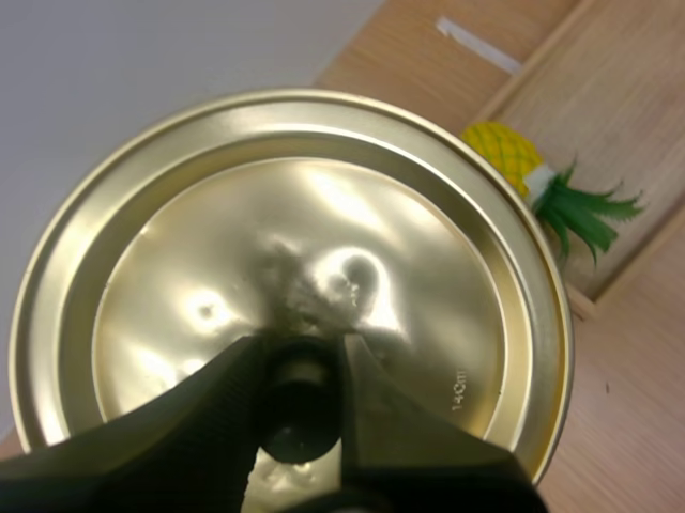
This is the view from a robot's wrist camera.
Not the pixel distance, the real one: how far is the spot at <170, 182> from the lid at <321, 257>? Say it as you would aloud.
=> Fifty-four millimetres.
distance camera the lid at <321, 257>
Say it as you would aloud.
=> One hundred thirty-nine millimetres.
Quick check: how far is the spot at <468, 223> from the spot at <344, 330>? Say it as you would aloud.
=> Fifty-four millimetres.
